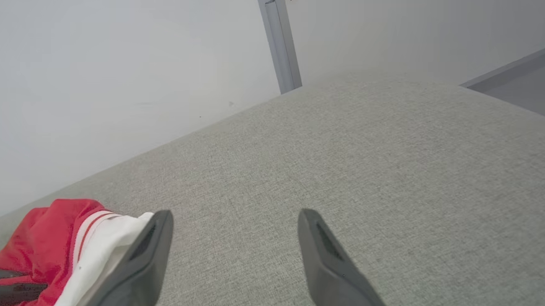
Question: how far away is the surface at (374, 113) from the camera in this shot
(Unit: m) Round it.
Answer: 0.33 m

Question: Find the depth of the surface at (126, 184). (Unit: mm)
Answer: 328 mm

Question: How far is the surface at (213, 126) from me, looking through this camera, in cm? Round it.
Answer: 40 cm

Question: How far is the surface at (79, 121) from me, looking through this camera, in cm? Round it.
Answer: 50 cm

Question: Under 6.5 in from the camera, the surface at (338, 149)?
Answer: no

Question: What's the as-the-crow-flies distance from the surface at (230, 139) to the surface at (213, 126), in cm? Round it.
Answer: 6 cm

